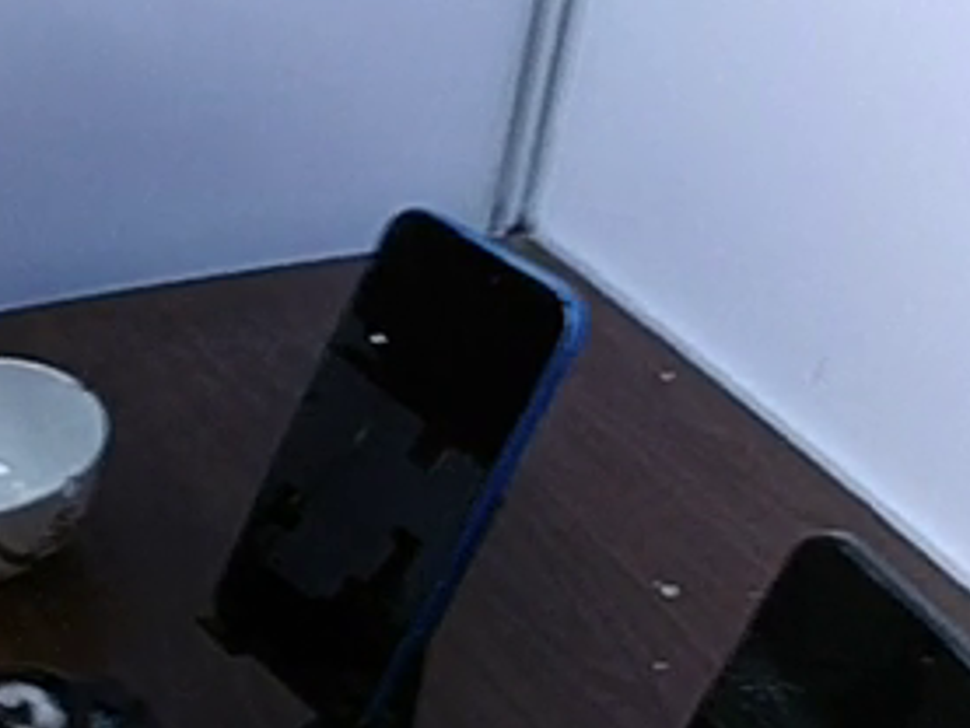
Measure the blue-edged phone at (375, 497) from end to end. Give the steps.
True span ≈ 14.5 cm
Edges: (284, 679), (502, 248)
Span in pixels = √((502 − 284)² + (679 − 248)²) = 483 px
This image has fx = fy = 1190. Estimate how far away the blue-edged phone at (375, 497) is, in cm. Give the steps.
Depth = focal length × true span / span in pixels = 1190 × 14.5 / 483 = 35.7 cm
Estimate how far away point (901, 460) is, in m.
0.678
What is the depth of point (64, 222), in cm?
73.9
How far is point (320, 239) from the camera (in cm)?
86.9
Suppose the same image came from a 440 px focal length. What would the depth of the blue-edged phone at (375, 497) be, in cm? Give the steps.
Depth = focal length × true span / span in pixels = 440 × 14.5 / 483 = 13.2 cm
